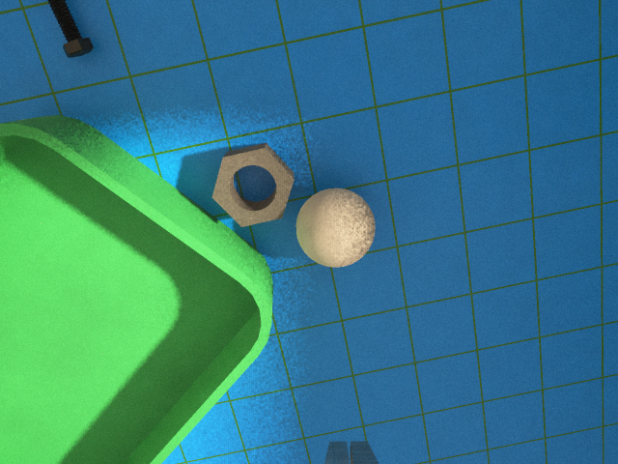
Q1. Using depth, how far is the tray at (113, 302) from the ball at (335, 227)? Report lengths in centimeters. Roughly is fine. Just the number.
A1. 15

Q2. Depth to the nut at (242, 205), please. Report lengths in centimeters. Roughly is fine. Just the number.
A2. 26

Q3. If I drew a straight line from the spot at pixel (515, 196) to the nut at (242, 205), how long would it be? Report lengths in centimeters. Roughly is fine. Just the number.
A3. 16

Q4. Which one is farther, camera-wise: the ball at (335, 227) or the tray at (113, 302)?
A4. tray

